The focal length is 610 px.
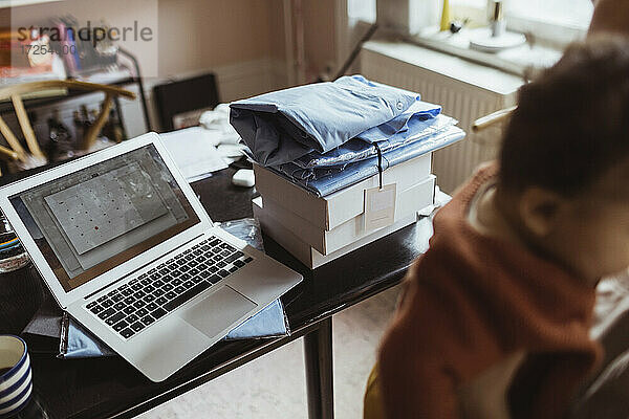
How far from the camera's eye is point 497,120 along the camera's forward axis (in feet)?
4.57

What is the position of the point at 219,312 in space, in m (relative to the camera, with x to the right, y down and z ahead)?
(-0.16, 0.17, 1.01)

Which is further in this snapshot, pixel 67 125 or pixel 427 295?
pixel 67 125

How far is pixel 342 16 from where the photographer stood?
2.70 m

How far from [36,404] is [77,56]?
2.23 meters

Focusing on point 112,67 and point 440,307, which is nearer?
point 440,307

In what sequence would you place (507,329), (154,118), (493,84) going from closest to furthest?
(507,329)
(493,84)
(154,118)

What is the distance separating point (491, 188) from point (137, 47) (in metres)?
2.75

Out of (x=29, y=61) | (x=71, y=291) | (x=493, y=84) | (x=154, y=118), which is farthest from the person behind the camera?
(x=154, y=118)

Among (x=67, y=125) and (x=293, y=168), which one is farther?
(x=67, y=125)

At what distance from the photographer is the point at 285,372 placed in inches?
76.7

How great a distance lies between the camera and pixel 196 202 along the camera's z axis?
121cm

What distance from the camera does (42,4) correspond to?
9.02 feet

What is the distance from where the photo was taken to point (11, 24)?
2.71 m

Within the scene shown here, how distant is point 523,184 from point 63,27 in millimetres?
2692

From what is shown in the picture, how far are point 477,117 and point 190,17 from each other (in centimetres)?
173

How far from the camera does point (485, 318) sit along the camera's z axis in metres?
0.54

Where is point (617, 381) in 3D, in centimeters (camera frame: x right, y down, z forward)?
(28, 16, 57)

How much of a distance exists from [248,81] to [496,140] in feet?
9.88

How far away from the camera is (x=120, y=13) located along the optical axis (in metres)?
2.95

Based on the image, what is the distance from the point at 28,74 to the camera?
256cm

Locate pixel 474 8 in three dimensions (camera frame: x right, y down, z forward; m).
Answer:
(0.65, -0.81, 2.47)

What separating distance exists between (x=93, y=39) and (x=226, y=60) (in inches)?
29.3
